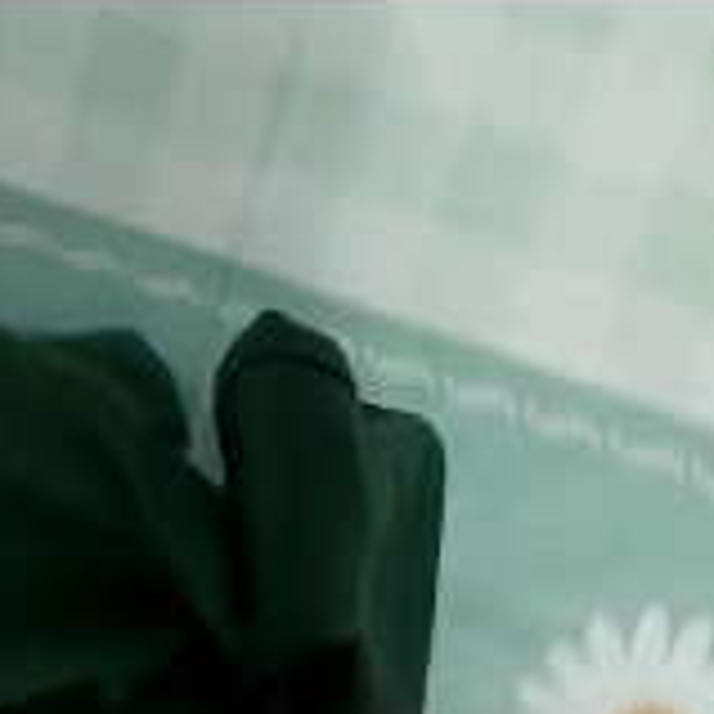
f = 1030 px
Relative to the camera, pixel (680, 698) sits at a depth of 46.5 cm.
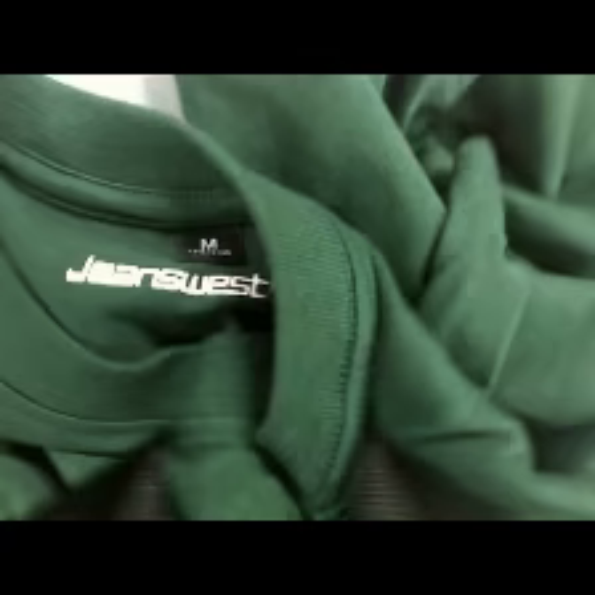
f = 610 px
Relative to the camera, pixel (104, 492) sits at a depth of 14.4 cm.
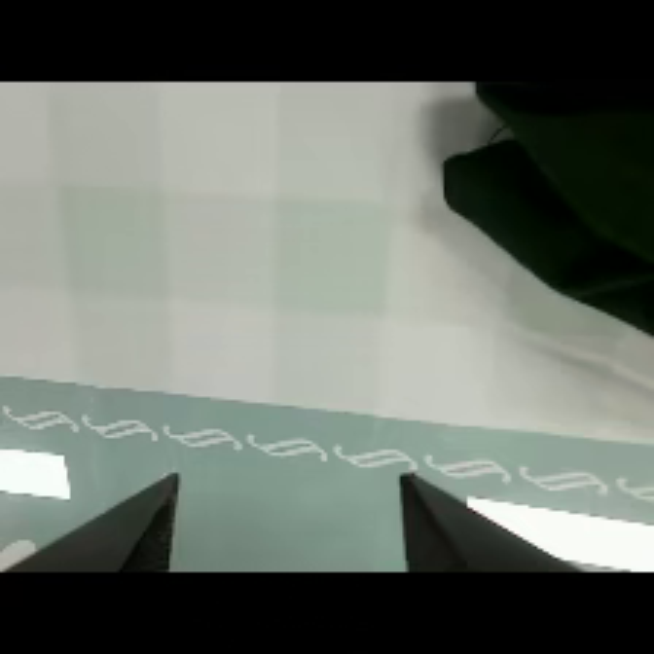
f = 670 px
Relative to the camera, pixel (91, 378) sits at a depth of 28.2 cm.
